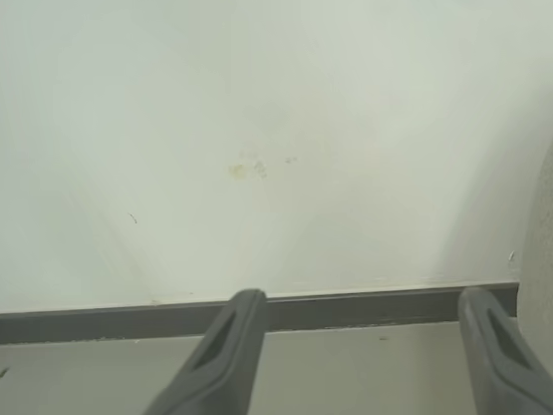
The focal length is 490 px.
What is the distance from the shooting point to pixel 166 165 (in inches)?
18.55

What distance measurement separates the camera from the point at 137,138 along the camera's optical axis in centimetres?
46.3

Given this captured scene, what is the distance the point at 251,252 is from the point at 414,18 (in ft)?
0.869

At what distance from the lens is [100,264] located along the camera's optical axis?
559 mm

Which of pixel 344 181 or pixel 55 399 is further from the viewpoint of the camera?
pixel 55 399

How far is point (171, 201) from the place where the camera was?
1.613 ft

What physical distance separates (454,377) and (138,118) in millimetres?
370

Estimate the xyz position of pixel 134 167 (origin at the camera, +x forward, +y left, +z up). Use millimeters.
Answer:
(480, 124, 33)

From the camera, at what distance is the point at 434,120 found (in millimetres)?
390

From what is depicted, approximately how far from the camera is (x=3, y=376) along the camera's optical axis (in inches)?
24.33

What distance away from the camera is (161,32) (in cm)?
40.6

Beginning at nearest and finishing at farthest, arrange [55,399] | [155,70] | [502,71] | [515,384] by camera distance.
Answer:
[515,384]
[502,71]
[155,70]
[55,399]

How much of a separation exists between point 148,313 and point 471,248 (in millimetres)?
368

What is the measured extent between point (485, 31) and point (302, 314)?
0.331m

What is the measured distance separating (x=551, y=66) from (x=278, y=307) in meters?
0.349

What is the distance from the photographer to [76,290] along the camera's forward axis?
59.1cm

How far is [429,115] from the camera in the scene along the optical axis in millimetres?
389

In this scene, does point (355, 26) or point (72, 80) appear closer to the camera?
point (355, 26)

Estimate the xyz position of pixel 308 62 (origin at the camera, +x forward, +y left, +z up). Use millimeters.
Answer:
(391, -26, 108)

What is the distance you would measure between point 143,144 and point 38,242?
0.185m

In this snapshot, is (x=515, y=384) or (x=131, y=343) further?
(x=131, y=343)

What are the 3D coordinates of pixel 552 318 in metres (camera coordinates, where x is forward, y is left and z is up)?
(0.257, -0.161, -0.063)

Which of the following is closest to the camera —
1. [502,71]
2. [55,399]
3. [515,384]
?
[515,384]
